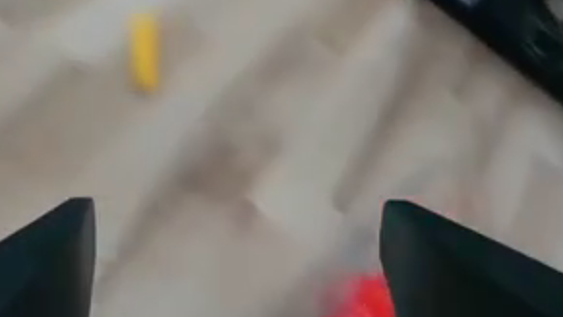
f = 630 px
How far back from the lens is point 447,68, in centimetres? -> 58.7 cm
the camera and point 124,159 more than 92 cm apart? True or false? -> false
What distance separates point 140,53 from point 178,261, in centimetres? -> 14.9 cm
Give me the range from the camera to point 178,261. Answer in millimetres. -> 370 mm
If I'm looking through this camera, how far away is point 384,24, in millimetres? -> 577 mm
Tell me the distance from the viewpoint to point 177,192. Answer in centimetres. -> 39.2 cm
